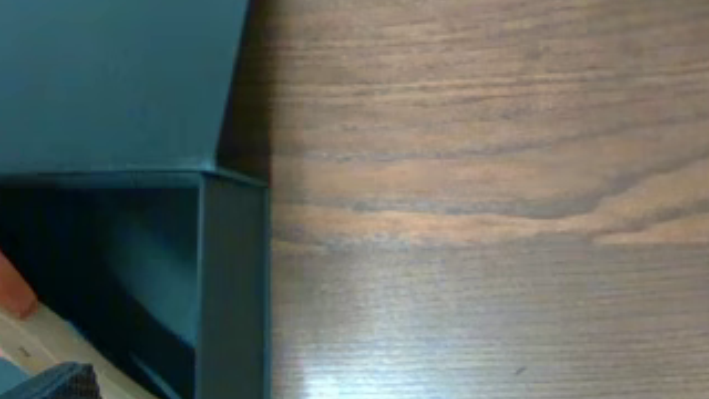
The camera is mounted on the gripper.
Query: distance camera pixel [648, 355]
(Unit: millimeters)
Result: 351
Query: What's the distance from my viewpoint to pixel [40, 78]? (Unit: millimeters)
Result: 355
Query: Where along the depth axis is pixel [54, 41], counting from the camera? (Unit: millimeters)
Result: 366
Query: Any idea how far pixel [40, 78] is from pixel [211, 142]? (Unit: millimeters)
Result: 100
